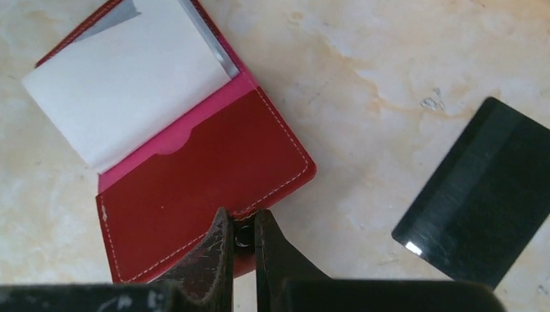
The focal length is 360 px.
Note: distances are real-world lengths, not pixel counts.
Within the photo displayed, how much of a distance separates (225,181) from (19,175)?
0.143 m

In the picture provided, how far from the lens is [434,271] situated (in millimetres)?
175

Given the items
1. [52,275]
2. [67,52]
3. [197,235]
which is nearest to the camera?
[197,235]

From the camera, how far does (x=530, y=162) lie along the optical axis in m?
0.174

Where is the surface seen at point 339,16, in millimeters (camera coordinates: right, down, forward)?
(34, -74, 191)

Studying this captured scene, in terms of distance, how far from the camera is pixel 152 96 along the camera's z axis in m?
0.178

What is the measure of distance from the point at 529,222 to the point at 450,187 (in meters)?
0.039

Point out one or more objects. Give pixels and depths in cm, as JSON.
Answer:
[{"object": "dark card", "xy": [490, 192], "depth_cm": 17.5}, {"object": "grey card", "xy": [217, 48], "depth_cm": 17.7}, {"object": "open red card holder", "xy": [207, 180], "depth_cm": 16.2}, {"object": "marbled beige table", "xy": [371, 65], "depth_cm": 18.7}, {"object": "white card", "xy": [129, 94], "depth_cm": 17.7}]

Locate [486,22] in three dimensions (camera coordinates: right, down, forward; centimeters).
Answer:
(10.5, -6.6, 18.2)

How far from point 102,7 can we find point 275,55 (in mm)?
108

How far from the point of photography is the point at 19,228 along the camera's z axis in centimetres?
20.5

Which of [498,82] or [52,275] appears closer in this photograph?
[498,82]

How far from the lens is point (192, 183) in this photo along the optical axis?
16.4cm

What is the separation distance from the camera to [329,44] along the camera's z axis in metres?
0.191

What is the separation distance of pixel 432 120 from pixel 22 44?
0.245m

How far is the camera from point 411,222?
17.8 centimetres

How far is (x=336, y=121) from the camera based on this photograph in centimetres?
18.7

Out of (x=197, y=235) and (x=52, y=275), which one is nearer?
(x=197, y=235)
